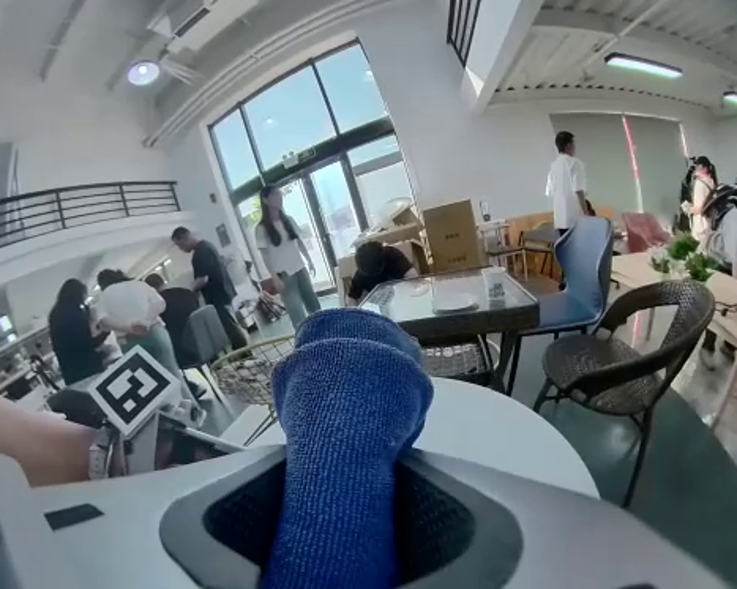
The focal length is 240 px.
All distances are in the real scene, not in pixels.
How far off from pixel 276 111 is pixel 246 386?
17.123 ft

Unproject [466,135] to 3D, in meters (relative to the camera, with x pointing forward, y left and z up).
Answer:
(3.329, -1.534, 2.481)

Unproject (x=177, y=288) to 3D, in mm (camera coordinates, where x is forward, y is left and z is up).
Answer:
(1706, 1646, 101)

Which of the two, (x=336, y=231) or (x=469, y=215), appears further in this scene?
(x=336, y=231)

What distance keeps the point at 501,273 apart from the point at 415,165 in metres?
3.62

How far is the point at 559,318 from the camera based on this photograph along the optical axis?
0.94 metres

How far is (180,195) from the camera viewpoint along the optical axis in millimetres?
4436

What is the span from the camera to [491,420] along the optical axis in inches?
11.25

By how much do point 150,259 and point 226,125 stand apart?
399.6cm

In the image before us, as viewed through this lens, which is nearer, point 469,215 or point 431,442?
point 431,442

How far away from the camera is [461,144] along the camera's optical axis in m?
3.39

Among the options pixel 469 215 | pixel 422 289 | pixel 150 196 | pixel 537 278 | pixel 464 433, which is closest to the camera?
pixel 464 433

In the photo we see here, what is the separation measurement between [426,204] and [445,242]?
4.198 ft

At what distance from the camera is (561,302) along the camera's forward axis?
3.514ft

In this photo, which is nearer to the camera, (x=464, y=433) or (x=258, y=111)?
(x=464, y=433)

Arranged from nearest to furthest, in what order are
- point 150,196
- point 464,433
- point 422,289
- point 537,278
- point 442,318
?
point 464,433 → point 442,318 → point 422,289 → point 537,278 → point 150,196

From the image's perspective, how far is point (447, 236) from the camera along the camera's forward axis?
2808 millimetres

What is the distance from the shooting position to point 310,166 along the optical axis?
4130 mm

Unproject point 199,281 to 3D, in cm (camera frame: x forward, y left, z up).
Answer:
(201.3, 164.1, 16.5)

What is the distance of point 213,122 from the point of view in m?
4.08

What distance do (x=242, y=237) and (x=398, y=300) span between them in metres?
4.87

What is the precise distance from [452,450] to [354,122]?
4772mm

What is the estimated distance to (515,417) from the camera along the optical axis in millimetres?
277
